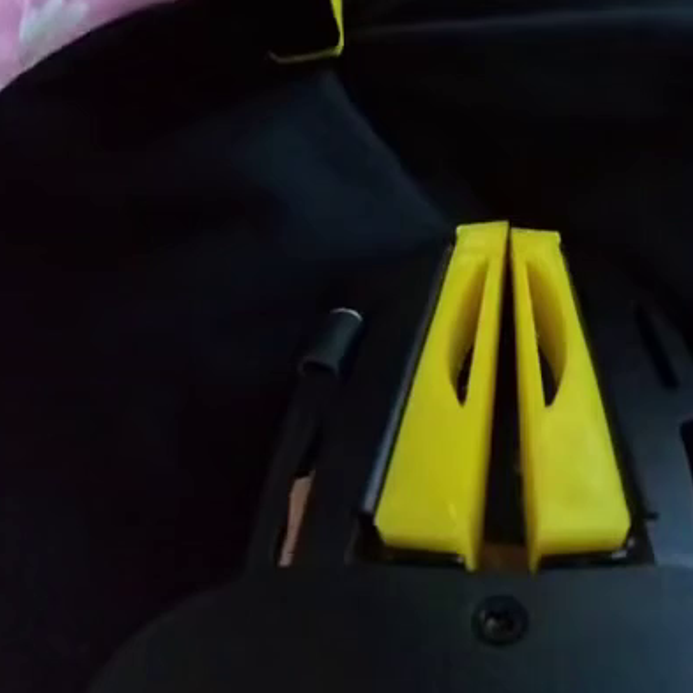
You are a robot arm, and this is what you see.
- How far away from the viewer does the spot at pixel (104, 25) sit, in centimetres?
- 18.4 centimetres
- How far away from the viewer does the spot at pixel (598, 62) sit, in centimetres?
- 14.5 centimetres
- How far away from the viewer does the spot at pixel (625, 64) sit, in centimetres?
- 14.2 centimetres
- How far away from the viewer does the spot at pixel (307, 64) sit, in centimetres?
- 17.2 centimetres
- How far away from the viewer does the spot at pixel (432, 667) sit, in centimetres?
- 5.0 centimetres
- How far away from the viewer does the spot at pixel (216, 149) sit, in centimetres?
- 16.9 centimetres
